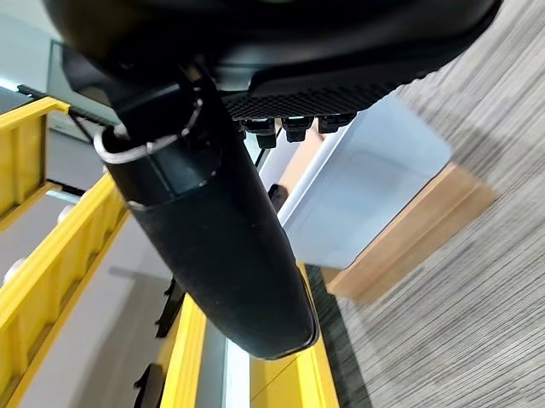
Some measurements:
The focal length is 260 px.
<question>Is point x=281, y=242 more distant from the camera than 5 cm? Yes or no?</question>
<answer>yes</answer>
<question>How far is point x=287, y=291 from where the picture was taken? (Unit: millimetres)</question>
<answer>83</answer>
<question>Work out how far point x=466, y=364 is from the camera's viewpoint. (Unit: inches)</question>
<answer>24.1</answer>
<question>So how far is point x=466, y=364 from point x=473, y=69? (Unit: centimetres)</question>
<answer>93.0</answer>
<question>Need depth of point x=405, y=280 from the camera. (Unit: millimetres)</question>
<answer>823</answer>
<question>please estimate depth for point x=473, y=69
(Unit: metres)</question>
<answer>0.882</answer>
